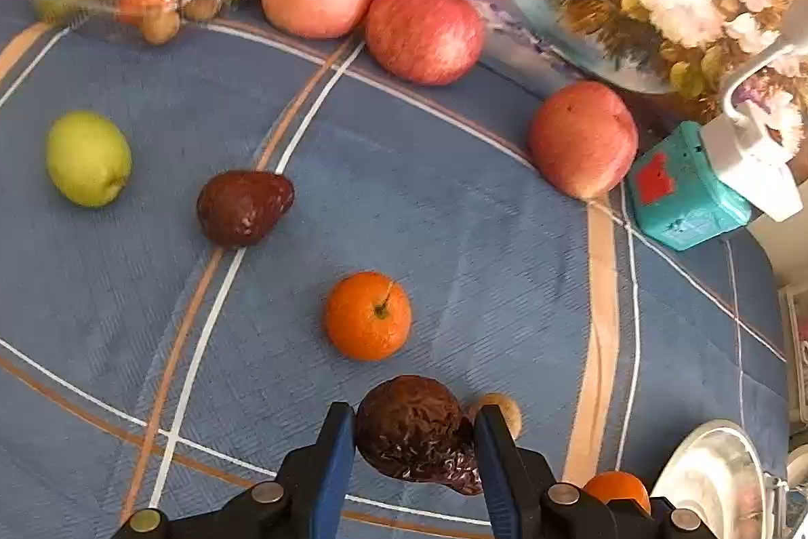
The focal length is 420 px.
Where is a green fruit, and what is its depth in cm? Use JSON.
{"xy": [88, 158], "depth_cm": 13.0}
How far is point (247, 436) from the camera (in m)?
0.154
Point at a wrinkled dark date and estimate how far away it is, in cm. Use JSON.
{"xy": [418, 438], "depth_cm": 11.8}
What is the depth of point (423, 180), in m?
0.221
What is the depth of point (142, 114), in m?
0.172
